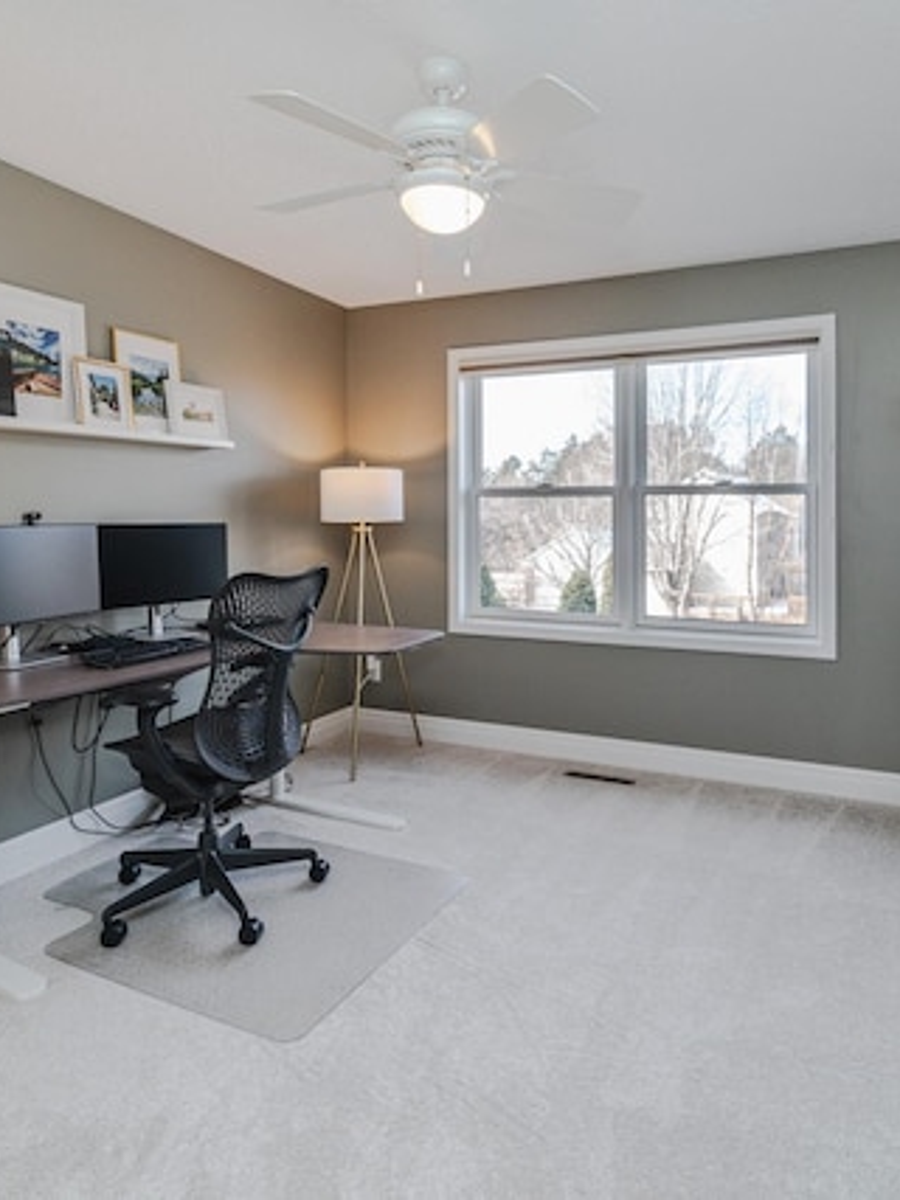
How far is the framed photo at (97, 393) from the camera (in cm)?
326.0
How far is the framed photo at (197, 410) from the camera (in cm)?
370.9
